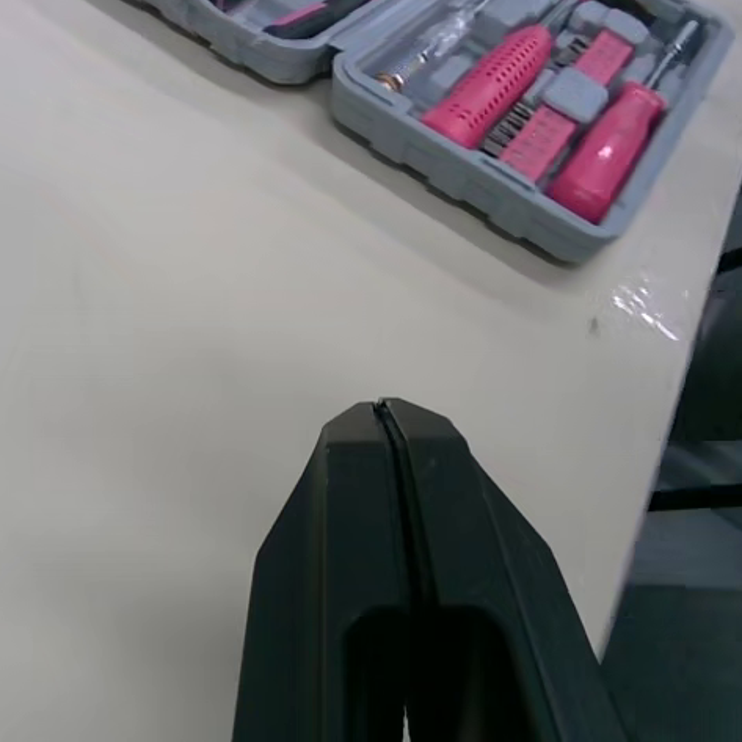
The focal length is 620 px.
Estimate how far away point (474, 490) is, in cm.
6.8
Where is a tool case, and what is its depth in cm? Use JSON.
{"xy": [367, 43], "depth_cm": 22.7}
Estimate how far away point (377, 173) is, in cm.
21.9
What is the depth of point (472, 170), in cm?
20.5
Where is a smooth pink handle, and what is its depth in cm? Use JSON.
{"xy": [590, 181], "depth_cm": 21.3}
